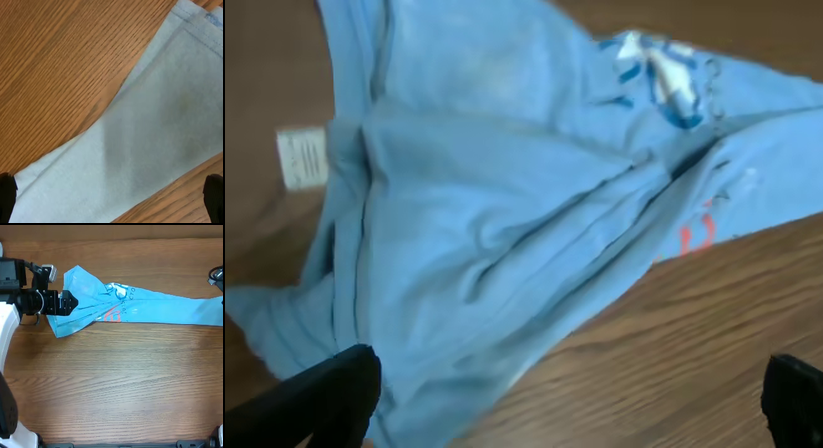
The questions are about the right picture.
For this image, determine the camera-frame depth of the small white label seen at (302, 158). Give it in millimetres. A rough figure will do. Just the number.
191
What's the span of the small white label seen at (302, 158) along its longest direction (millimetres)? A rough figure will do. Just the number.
29
